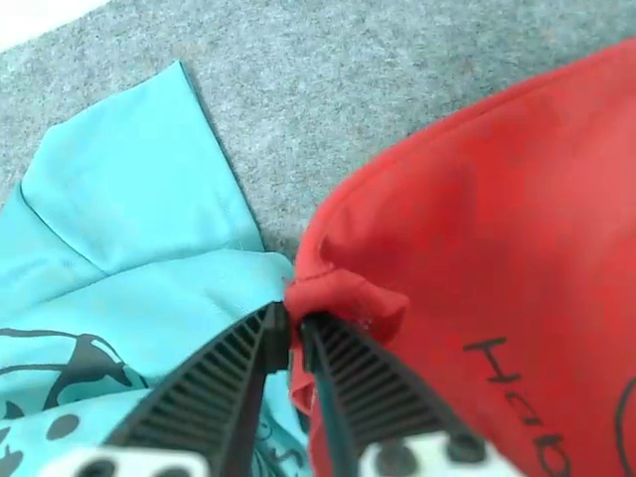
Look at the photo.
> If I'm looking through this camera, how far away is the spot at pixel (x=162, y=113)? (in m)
around 0.226 metres
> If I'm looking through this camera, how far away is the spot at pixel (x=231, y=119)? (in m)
around 0.221 metres
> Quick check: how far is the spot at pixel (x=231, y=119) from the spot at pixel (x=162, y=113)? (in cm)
around 3.5 centimetres
